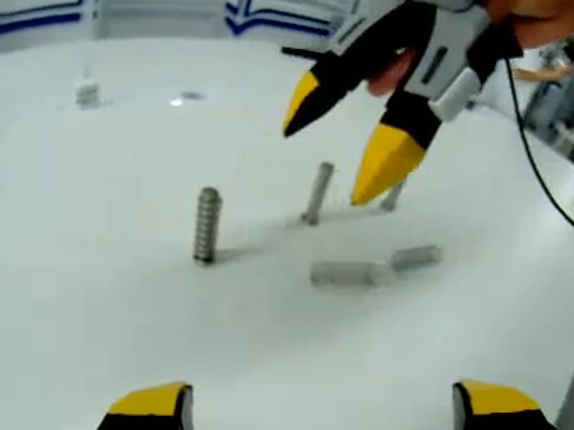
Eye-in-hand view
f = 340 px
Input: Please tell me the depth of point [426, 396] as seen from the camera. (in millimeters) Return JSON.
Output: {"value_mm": 177}
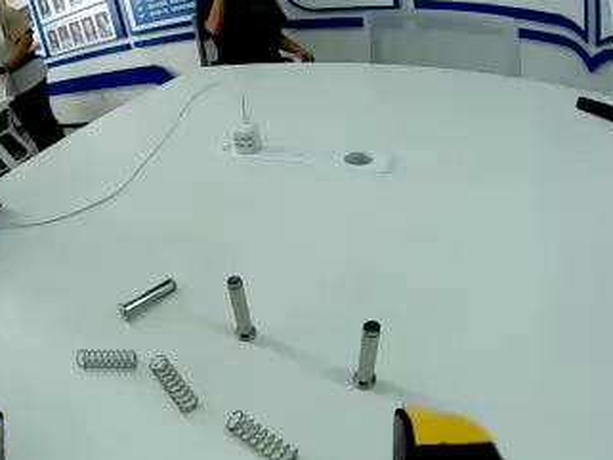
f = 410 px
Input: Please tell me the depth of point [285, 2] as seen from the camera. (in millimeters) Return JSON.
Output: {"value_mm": 2053}
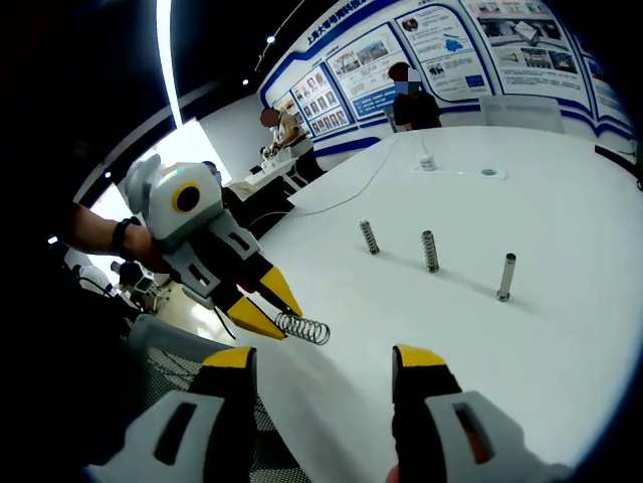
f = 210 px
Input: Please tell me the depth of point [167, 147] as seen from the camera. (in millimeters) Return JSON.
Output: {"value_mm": 3018}
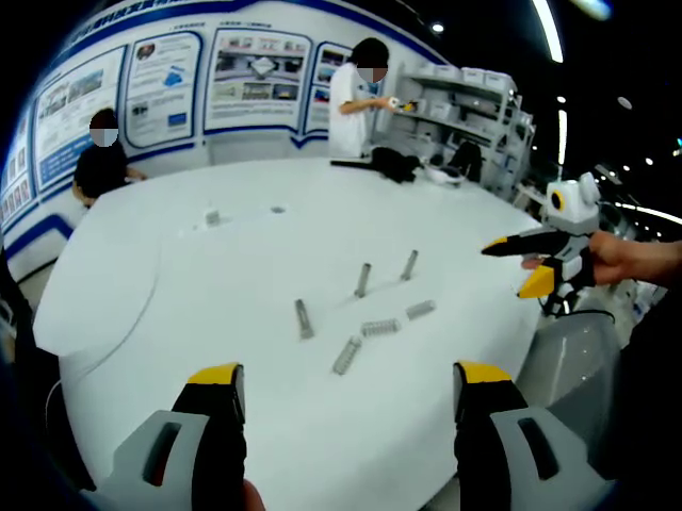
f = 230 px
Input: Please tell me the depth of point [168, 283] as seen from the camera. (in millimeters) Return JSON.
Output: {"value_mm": 282}
